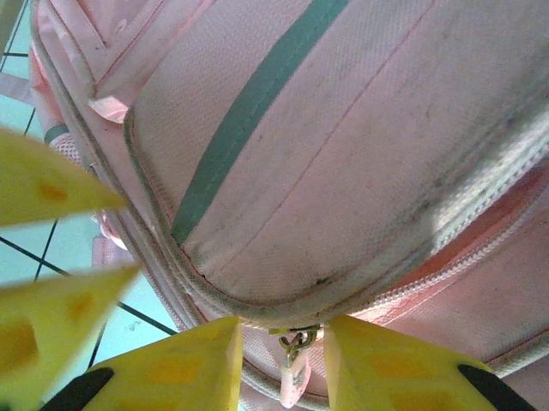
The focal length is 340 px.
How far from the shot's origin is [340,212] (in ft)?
0.288

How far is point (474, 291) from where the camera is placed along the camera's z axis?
106 millimetres

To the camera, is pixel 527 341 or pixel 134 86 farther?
pixel 134 86

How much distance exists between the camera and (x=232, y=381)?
79mm

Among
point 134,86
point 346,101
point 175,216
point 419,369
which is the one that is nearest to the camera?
point 419,369

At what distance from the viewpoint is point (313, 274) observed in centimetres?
8.9

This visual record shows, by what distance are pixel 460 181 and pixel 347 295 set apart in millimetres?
36

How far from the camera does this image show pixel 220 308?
0.329 ft

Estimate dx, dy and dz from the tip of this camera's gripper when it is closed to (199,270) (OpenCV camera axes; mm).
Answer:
(-26, -14, 17)

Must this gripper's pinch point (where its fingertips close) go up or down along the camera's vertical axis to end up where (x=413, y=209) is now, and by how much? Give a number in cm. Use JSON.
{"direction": "up", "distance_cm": 3.4}

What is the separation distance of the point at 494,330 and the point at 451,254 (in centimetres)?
3.2

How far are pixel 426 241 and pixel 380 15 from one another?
0.203 feet

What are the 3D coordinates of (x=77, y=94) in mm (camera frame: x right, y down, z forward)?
(-114, -66, 194)

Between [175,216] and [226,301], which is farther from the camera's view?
[175,216]

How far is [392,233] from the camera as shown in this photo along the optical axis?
79mm

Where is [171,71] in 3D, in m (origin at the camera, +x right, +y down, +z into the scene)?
(-0.041, -0.055, 0.134)

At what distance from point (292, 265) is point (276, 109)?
0.155 feet

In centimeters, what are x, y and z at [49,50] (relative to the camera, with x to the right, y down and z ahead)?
(-14.1, -10.0, 21.0)

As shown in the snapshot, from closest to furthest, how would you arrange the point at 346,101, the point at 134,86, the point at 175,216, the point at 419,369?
the point at 419,369 < the point at 346,101 < the point at 175,216 < the point at 134,86

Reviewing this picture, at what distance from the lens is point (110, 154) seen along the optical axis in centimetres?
16.9

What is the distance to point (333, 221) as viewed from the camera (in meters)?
0.088

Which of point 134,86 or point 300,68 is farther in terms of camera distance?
point 134,86

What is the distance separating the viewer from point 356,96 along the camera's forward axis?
9.0cm

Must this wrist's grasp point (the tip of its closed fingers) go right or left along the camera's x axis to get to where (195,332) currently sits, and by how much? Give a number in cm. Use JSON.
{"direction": "left", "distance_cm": 2.1}

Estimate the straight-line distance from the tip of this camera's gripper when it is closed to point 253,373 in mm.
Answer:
44

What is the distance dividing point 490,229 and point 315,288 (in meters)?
0.055
